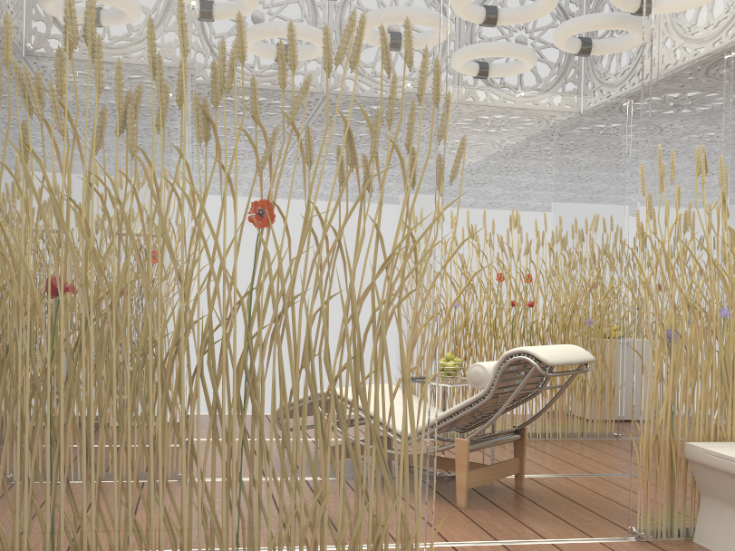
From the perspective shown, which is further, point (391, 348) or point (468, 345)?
point (468, 345)

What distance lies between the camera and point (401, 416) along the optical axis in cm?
198

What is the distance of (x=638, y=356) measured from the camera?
3.57 meters

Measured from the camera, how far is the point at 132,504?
184cm

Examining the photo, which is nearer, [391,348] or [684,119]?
[391,348]

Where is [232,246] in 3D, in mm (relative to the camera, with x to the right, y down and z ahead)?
(-321, -70, 1902)

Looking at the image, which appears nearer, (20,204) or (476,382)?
(20,204)

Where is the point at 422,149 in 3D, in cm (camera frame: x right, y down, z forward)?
(14, -31, 201)

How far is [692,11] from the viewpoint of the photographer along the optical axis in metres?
3.59

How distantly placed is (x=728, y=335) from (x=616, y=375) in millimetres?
2684

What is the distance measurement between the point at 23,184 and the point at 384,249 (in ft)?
2.80

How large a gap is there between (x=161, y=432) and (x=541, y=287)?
461cm

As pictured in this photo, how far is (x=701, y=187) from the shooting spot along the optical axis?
3.58 metres

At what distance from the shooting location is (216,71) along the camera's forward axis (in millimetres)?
1903

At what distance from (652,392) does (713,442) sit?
0.36 meters

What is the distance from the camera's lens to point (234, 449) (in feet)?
6.20

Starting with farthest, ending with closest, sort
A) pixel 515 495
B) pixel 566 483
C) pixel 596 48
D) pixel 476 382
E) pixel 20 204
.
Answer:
pixel 596 48, pixel 566 483, pixel 515 495, pixel 476 382, pixel 20 204

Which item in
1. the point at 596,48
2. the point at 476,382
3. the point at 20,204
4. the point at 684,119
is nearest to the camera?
the point at 20,204

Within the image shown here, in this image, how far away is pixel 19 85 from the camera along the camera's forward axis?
5.93 feet

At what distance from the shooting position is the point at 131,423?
184 cm

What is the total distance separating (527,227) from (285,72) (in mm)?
4371

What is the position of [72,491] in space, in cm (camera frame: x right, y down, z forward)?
(-68, 50, 181)

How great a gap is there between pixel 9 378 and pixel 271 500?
0.67 metres
